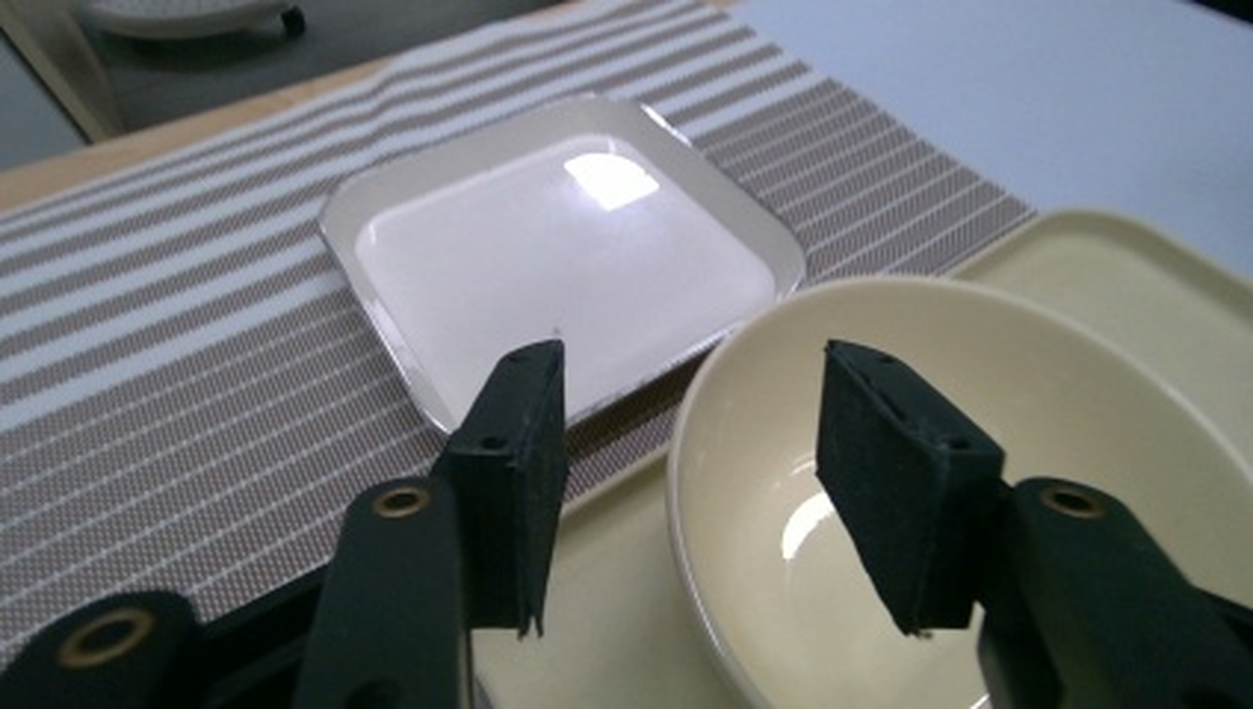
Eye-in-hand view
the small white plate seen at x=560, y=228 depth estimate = 269 mm
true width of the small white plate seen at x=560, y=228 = 151 mm
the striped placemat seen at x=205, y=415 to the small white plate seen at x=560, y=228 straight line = 146 mm
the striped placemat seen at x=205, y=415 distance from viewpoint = 214 mm
